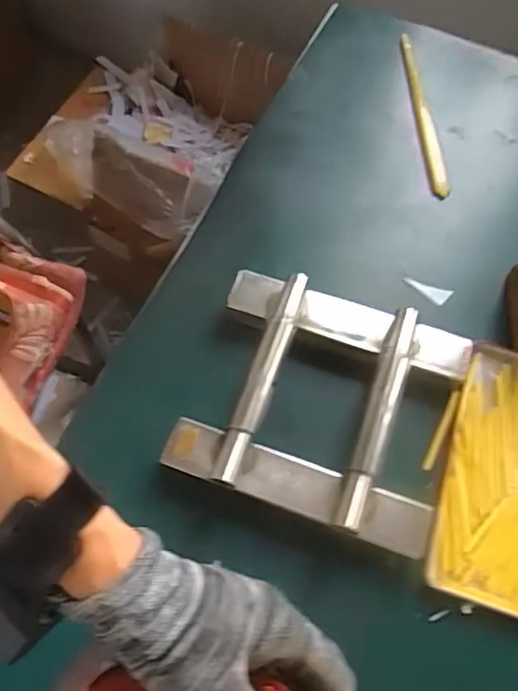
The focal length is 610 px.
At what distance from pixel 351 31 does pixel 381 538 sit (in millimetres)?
551

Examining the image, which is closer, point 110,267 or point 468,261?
point 468,261

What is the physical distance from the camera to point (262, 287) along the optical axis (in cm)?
51.3

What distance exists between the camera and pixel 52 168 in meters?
1.111

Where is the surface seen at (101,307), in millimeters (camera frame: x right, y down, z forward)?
(-337, -82, 1304)

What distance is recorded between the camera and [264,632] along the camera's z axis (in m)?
0.283

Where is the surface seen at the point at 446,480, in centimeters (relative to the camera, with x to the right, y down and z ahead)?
(14.1, 10.2, 47.2)

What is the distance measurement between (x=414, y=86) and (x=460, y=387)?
33.5cm

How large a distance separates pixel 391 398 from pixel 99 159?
2.421ft

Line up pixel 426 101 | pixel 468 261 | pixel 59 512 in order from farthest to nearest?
pixel 426 101
pixel 468 261
pixel 59 512

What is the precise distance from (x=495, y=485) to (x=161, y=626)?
0.996ft

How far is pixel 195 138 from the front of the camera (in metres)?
1.184

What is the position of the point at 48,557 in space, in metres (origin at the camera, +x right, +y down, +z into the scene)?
(-0.090, 0.090, 0.260)

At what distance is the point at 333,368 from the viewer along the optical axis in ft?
1.647

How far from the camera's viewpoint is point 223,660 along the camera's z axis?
27.0 centimetres

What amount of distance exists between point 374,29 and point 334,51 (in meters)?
0.074

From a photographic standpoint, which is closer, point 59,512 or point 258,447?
point 59,512

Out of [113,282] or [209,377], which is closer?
[209,377]

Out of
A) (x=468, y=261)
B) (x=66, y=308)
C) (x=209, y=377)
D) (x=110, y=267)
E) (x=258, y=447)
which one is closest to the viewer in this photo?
(x=258, y=447)

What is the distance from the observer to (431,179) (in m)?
0.591

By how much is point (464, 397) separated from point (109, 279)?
0.954 meters

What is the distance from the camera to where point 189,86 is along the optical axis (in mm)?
1194

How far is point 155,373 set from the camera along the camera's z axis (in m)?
0.524
